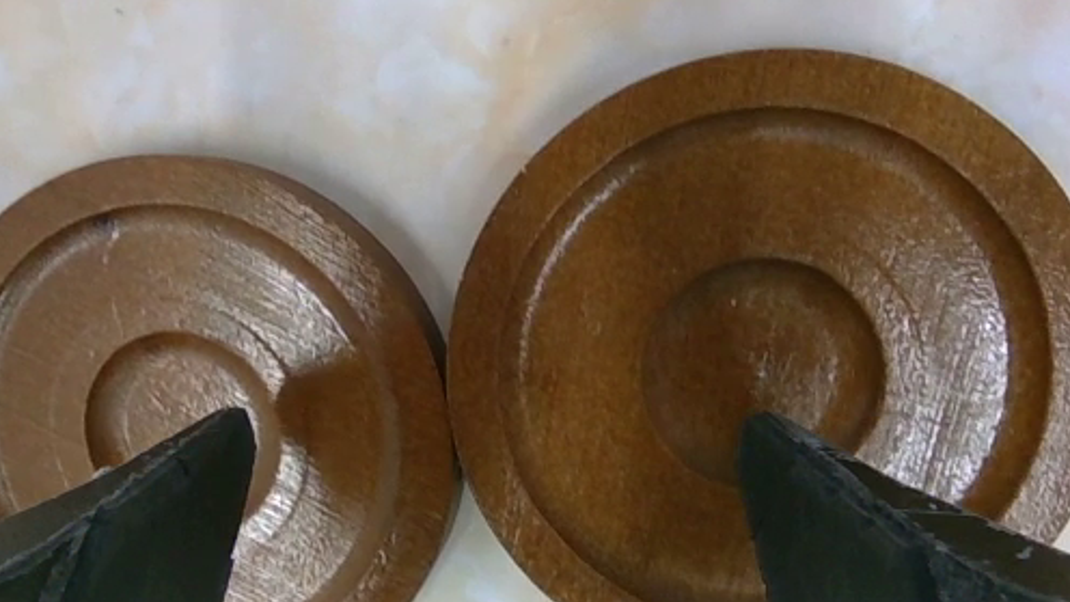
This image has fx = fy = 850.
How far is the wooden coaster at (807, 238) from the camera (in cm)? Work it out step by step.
True size ≈ 10.8 cm
Edge pixels: (478, 495), (1067, 198)
Apparent size = √((1067 - 478)² + (495 - 198)²) = 660 px
Depth = focal length × true size / apparent size = 850 × 10.8 / 660 = 13.9 cm
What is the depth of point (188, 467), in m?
0.121
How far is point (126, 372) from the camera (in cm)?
16.7
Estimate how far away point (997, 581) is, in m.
0.075
